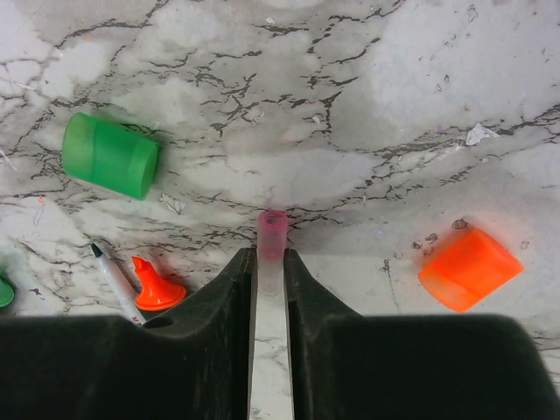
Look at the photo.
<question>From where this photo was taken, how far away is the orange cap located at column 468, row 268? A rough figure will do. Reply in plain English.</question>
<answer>The z-distance from the camera to the orange cap located at column 468, row 268 is 0.14 m.</answer>
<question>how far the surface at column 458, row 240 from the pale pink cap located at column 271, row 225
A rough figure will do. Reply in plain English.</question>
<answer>The distance of the surface at column 458, row 240 from the pale pink cap located at column 271, row 225 is about 0.08 m.</answer>
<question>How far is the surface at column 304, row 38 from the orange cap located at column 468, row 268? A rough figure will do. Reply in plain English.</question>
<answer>The distance of the surface at column 304, row 38 from the orange cap located at column 468, row 268 is about 0.11 m.</answer>
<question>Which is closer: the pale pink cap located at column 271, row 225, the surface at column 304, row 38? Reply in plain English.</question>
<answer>Of the two, the pale pink cap located at column 271, row 225 and the surface at column 304, row 38, the one nearest the camera is the surface at column 304, row 38.</answer>
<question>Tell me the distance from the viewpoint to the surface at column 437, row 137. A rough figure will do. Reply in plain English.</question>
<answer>Along the camera's viewing axis, the surface at column 437, row 137 is 0.12 m out.</answer>
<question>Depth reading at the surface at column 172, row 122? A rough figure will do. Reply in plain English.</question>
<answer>Seen from the camera, the surface at column 172, row 122 lies at a depth of 0.13 m.</answer>
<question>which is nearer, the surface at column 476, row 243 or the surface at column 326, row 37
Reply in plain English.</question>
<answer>Of the surface at column 476, row 243 and the surface at column 326, row 37, the shallower in depth is the surface at column 326, row 37.</answer>
